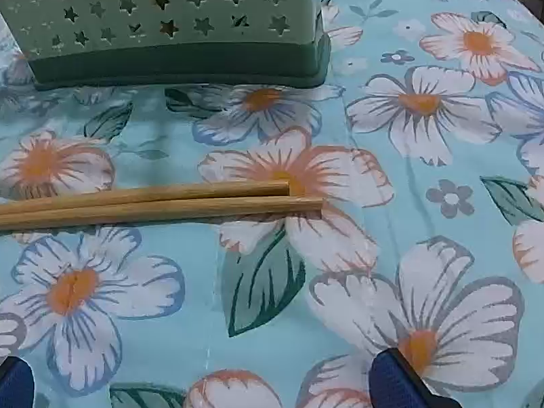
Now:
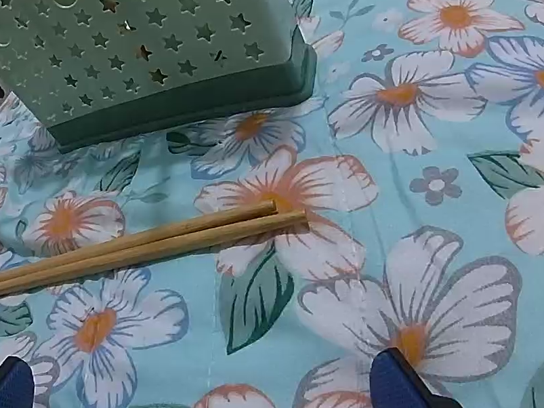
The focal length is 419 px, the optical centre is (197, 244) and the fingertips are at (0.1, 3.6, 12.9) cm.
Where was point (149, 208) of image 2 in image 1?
[145, 164]
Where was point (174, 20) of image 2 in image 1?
out of view
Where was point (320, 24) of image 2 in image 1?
[338, 15]
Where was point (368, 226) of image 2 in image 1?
[382, 226]
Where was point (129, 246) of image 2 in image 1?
[122, 202]
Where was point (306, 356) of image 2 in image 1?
[313, 349]
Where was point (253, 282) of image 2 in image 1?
[263, 263]
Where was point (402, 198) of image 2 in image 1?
[418, 204]
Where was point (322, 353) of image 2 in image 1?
[330, 347]
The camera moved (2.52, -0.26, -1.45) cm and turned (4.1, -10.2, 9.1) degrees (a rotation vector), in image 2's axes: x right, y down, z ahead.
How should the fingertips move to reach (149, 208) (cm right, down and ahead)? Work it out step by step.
In image 1: (145, 164)
Lens distortion: small
Corrected for the turn = (145, 164) rotated by (-4.1, 10.2, -9.1) degrees = (210, 198)
Disparity in x = 210 − 149 = 61 px
Pixels from centre = 210 − 197 = 13 px
Depth = (focal length × move right − pixels from centre × move ahead) ÷ disparity = (419 × 2.52 − 13 × (-1.45)) ÷ 61 = (1055.88 − (-18.85)) ÷ 61 = 1074.73 ÷ 61 = 17.6 cm
Right of the camera = (x − centre x) × depth ÷ focal length = (149 − 197) × 17.6 ÷ 419 = -2.0 cm
Down from the camera = (y − centre y) × depth ÷ focal length = (208 − 244) × 17.6 ÷ 419 = -1.5 cm
Offset = (right, down, depth) − fingertips = (-2.0, -1.5, 17.6) − (0.1, 3.6, 12.9) = (-2.1, -5.1, 4.7) cm
Between the fingers? no
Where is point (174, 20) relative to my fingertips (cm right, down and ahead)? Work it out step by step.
In image 1: out of view, so can't triangulate
Estimated depth ≈ 17.7 cm
Right of the camera ≈ -1.1 cm
Down from the camera ≈ -10.5 cm
Offset = (right, down, depth) − fingertips = (-1.1, -10.5, 17.7) − (0.1, 3.6, 12.9) = (-1.2, -14.1, 4.8) cm
Between the fingers? no
